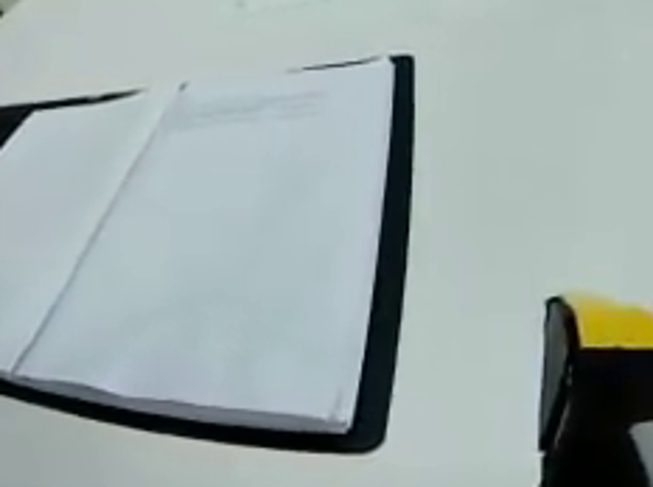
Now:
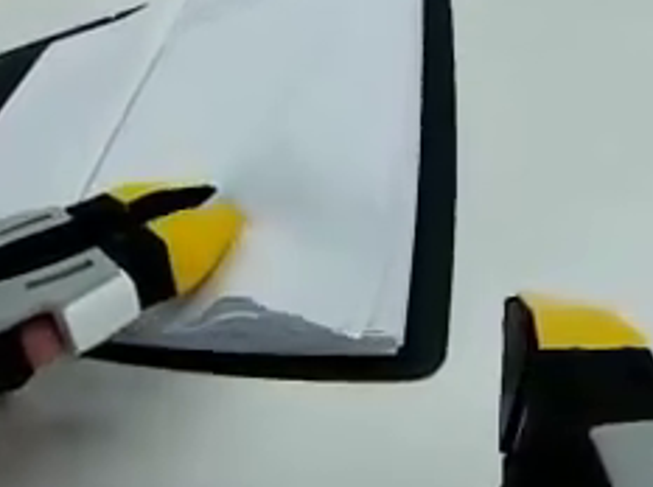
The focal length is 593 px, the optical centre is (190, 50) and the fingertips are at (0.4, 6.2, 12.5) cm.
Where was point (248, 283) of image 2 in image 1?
[215, 367]
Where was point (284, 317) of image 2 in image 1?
[246, 397]
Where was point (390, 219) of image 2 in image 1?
[347, 323]
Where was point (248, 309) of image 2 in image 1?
[214, 387]
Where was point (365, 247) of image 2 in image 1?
[324, 346]
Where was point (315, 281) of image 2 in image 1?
[275, 370]
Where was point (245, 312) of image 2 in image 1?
[212, 389]
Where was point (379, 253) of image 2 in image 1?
[336, 351]
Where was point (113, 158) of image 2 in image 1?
[99, 245]
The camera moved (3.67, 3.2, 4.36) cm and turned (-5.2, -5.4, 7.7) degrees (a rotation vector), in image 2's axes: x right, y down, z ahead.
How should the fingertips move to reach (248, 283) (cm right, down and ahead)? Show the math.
Match in image 1: (215, 367)
Lens distortion: too large to triangulate
Depth ~ 21.9 cm
Right of the camera ~ 2.2 cm
Down from the camera ~ 9.1 cm
From the fingertips = (right, down, depth) - fingertips = (2.2, 9.1, 21.9) - (0.4, 6.2, 12.5) = (1.8, 2.9, 9.4) cm
Would the fingertips close on that exact spot? no
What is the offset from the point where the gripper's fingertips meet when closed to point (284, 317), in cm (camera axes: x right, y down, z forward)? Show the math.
Match in image 1: (246, 397)
Lens distortion: too large to triangulate
Depth ~ 19.7 cm
Right of the camera ~ 3.4 cm
Down from the camera ~ 9.7 cm
From the fingertips = (right, down, depth) - fingertips = (3.4, 9.7, 19.7) - (0.4, 6.2, 12.5) = (3.0, 3.5, 7.2) cm
Would the fingertips close on that exact spot? no
